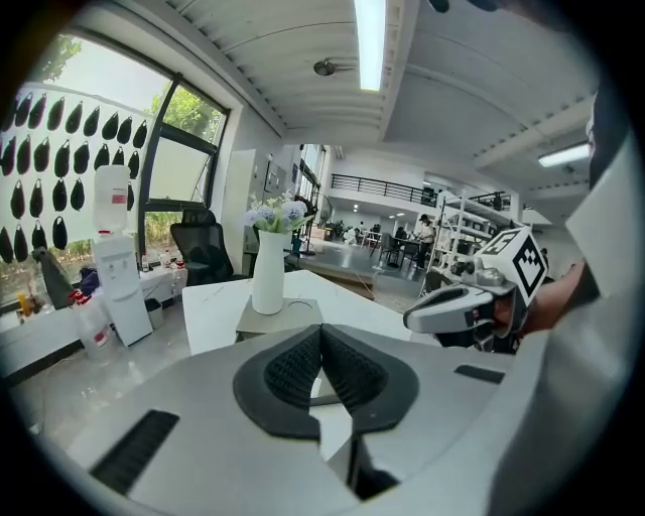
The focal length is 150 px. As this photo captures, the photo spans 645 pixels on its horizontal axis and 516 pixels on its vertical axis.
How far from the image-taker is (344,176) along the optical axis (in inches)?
201.24

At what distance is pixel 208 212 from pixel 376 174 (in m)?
5.272

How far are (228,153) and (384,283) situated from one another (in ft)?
10.888

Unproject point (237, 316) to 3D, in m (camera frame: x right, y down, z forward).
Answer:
(-0.267, 0.205, 0.434)

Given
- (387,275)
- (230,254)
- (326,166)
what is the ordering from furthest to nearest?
(326,166)
(387,275)
(230,254)

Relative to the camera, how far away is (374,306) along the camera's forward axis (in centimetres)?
64.3

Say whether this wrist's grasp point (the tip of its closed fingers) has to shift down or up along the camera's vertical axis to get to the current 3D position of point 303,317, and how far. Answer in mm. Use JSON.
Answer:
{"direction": "down", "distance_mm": 140}

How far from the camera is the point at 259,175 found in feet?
5.732

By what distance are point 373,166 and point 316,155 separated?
2031mm

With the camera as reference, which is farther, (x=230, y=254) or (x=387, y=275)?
(x=387, y=275)

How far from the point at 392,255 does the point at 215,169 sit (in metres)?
4.537

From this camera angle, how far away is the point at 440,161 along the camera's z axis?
2018 millimetres

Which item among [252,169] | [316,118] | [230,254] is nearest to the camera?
[252,169]

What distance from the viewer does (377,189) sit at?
488.8 cm

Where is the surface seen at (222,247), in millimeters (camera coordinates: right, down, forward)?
(-945, -61, 1320)

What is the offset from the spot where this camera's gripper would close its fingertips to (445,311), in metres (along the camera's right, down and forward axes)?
(0.134, 0.013, 0.026)

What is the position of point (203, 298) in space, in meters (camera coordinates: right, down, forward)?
(-0.433, 0.168, 0.469)

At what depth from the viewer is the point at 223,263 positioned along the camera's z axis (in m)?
1.303

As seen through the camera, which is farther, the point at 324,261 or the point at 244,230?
the point at 324,261

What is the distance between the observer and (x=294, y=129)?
8.321 feet

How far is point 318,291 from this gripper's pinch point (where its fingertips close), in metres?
0.628

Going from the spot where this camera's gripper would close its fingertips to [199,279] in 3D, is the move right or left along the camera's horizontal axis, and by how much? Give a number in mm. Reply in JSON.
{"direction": "left", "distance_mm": 1062}

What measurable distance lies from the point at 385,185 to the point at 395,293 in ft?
12.878

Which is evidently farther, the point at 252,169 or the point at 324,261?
the point at 324,261

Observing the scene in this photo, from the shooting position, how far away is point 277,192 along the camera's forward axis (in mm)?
2291

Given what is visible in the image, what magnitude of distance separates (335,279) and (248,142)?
2.620 metres

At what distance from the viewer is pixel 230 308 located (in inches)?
18.14
